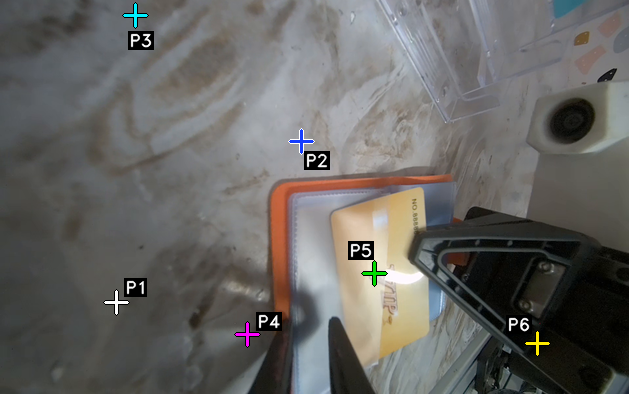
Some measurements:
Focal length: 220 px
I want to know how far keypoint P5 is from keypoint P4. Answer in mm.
roughly 65 mm
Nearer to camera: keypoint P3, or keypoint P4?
keypoint P3
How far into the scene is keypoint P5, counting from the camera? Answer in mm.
roughly 114 mm
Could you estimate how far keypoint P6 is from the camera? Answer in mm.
roughly 116 mm
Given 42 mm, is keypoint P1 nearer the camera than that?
no
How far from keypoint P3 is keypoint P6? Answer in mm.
roughly 209 mm
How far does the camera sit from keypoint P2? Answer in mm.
roughly 93 mm
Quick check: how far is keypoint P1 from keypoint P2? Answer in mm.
roughly 79 mm
